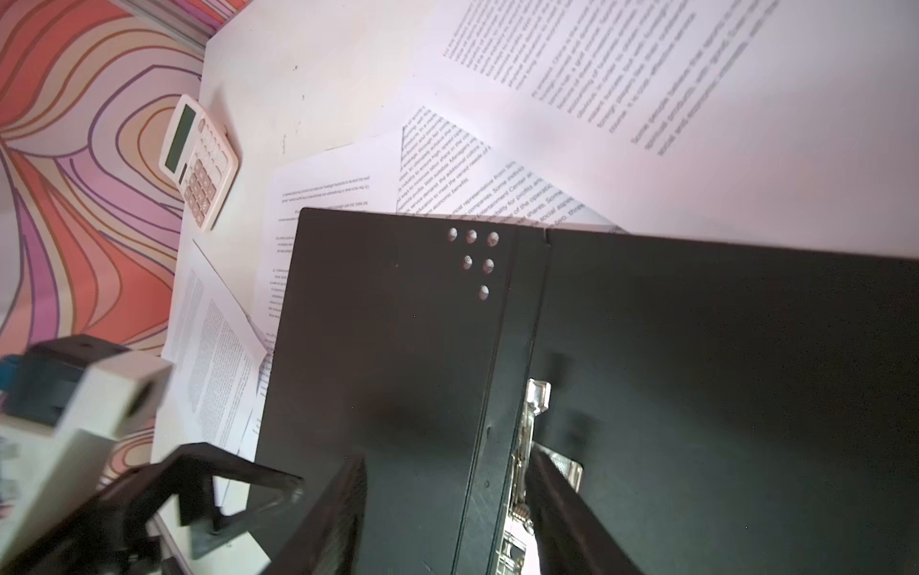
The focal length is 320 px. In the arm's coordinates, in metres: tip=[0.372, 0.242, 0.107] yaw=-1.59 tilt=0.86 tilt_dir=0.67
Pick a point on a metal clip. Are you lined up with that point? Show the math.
Metal clip: at (535, 398)
Going straight down, the gripper lands at: (543, 413)
Offset right in the picture ≈ -0.004 m
Offset up in the picture ≈ 0.007 m
Picture right, in the arm's axes = (cos(yaw), sin(yaw)) = (cos(-1.59), sin(-1.59)) = (-0.019, -1.000)
Picture up, in the arm's axes = (-sin(yaw), cos(yaw)) = (1.000, -0.019)
Move = offset right × picture right + offset up × picture up = -0.004 × (-0.019, -1.000) + 0.007 × (1.000, -0.019) = (0.007, 0.004) m
New position = tip + move = (0.372, 0.242) + (0.007, 0.004) = (0.379, 0.246) m
Distance to move = √(0.007² + 0.004²) = 0.008 m
Lined up (within 0.02 m)? 0.008 < 0.02, so yes
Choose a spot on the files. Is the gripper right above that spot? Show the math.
Files: at (696, 75)
Going straight down, the gripper lands at: (543, 413)
Offset right in the picture ≈ 0.078 m
Offset up in the picture ≈ 0.144 m
Picture right, in the arm's axes = (cos(yaw), sin(yaw)) = (cos(-1.59), sin(-1.59)) = (-0.019, -1.000)
Picture up, in the arm's axes = (-sin(yaw), cos(yaw)) = (1.000, -0.019)
Move = offset right × picture right + offset up × picture up = 0.078 × (-0.019, -1.000) + 0.144 × (1.000, -0.019) = (0.143, -0.081) m
New position = tip + move = (0.372, 0.242) + (0.143, -0.081) = (0.515, 0.161) m
Distance to move = √(0.143² + (-0.081)²) = 0.164 m
Lined up (within 0.02 m)? 0.164 ≥ 0.02, so no
